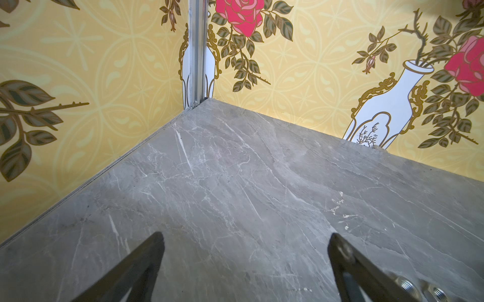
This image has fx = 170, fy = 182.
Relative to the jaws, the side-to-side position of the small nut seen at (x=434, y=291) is 23 centimeters to the right.
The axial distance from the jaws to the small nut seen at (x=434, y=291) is 4 centimeters.
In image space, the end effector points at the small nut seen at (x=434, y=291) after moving down.
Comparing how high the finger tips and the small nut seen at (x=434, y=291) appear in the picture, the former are higher.
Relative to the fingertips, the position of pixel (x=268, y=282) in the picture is lower.
